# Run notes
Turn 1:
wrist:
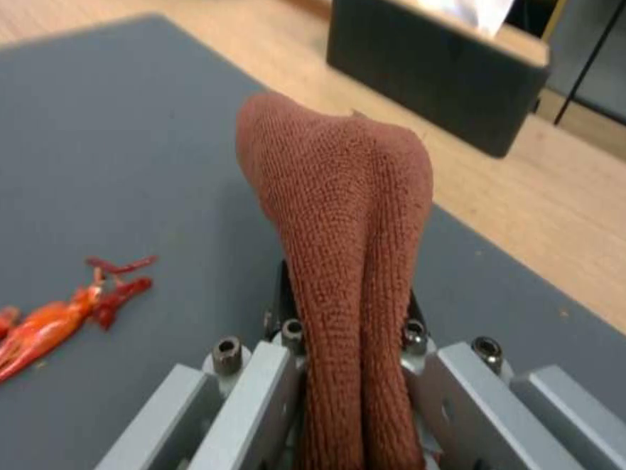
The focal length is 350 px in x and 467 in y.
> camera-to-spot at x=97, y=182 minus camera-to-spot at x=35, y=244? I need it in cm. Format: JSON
{"estimate_cm": 4.4}
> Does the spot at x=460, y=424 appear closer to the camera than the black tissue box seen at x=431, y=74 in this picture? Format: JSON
{"estimate": true}
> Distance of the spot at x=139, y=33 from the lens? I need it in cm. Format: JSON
{"estimate_cm": 42.1}
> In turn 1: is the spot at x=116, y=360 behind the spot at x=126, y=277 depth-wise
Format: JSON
{"estimate": false}
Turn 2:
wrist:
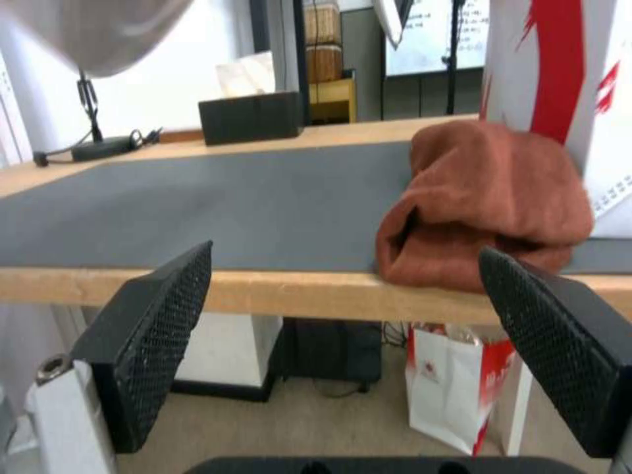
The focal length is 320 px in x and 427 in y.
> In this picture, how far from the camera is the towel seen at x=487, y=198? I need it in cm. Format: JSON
{"estimate_cm": 18.6}
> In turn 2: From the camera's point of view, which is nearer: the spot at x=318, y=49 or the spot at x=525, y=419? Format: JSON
{"estimate": "spot at x=525, y=419"}
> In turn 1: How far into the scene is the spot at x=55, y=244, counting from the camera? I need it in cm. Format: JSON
{"estimate_cm": 21.5}
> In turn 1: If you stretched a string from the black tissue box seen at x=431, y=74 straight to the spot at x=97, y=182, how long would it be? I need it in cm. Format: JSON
{"estimate_cm": 33.0}
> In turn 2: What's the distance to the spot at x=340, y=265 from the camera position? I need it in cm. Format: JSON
{"estimate_cm": 21.4}
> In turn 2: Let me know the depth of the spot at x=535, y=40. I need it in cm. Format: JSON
{"estimate_cm": 26.9}
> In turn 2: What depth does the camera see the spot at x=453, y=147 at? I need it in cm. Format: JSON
{"estimate_cm": 24.5}
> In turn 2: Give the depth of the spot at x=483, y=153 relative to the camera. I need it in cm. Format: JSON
{"estimate_cm": 20.9}
